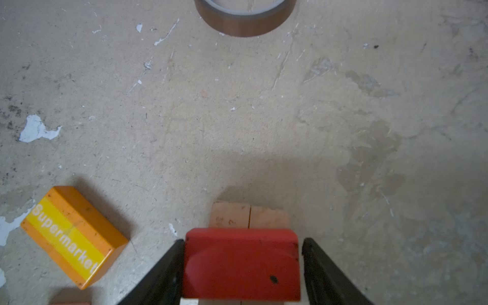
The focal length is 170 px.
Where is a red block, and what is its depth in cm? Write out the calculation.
Location: (241, 264)
Endpoints: (184, 263), (299, 265)
Apparent size = √((299 − 184)² + (265 − 263)²) = 115 px
Actual size ≈ 5.6 cm
Depth = focal length × actual size ÷ apparent size = 170 × 5.6 ÷ 115 = 8.3 cm
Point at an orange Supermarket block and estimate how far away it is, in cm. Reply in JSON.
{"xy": [82, 242], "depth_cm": 10.6}
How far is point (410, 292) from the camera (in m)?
0.111
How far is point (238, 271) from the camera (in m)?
0.084
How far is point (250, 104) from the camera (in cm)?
13.4
